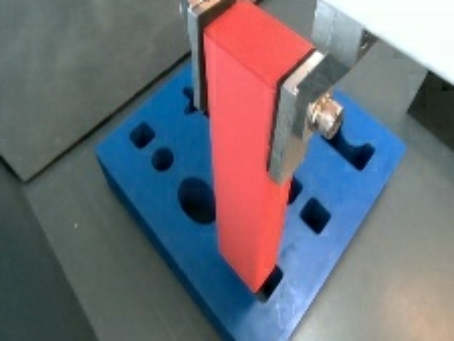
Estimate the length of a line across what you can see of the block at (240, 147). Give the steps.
Physical size ≈ 14.6 cm
Edges: (223, 256), (263, 11)
Size in pixels = √((263 − 223)² + (256 − 11)²) = 248 px
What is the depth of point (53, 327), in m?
0.25
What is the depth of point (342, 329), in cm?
29.9
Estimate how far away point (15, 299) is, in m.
0.23
